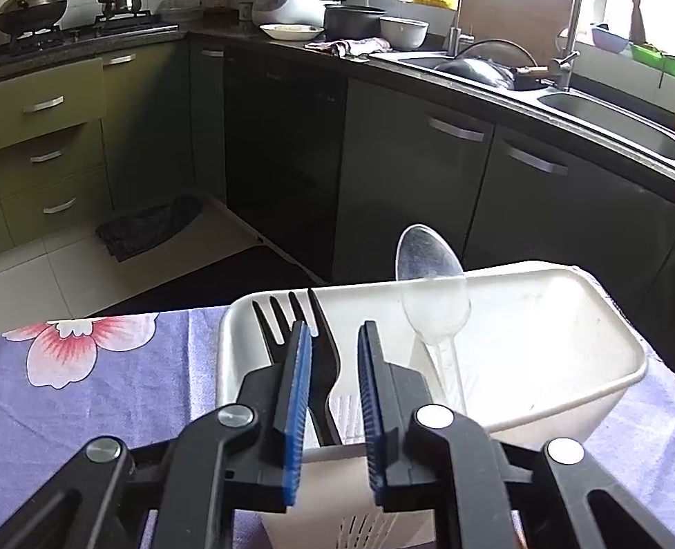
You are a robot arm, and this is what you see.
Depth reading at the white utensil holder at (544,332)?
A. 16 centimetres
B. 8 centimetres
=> A.
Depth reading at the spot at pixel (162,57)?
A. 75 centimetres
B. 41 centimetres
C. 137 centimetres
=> C.
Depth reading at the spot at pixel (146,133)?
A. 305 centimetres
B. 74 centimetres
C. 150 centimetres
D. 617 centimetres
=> C.
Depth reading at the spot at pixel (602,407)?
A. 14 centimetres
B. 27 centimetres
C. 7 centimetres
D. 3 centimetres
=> A.
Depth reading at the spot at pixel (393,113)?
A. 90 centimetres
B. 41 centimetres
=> A.
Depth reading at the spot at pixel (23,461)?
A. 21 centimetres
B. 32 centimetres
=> A.
